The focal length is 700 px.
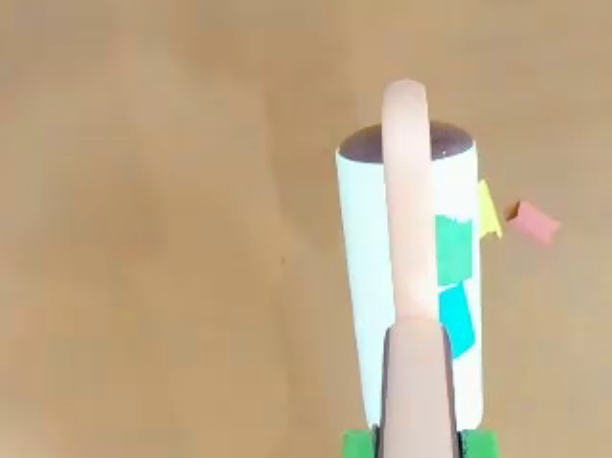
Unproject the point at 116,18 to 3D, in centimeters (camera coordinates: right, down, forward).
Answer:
(-8.5, -9.2, 29.0)

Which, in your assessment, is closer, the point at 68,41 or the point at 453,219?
the point at 453,219

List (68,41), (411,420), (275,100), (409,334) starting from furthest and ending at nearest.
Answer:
(275,100) → (68,41) → (409,334) → (411,420)

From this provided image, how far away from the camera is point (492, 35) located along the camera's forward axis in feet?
1.104

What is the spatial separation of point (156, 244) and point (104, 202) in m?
0.031

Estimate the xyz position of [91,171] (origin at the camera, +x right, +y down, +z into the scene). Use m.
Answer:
(-0.096, -0.026, 0.302)

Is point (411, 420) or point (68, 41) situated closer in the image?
point (411, 420)

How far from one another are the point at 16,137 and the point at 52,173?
0.077 feet

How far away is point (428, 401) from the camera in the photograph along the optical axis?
13.0 centimetres

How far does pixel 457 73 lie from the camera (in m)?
0.336

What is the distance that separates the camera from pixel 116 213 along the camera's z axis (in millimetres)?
309

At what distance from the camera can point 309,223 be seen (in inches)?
13.15

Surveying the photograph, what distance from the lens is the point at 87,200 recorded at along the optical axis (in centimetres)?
30.4

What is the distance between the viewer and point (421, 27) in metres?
0.326

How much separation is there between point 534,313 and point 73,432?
0.259 m

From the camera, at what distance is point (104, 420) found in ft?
1.077

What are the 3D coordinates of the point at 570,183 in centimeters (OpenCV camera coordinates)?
(14.6, -2.7, 36.8)

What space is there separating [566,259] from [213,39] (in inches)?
9.00

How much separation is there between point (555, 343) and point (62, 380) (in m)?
0.275

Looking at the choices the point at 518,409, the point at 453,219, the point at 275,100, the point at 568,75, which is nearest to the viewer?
the point at 453,219

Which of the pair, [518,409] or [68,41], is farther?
[518,409]

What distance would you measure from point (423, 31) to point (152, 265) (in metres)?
0.170

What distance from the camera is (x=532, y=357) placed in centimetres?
38.7
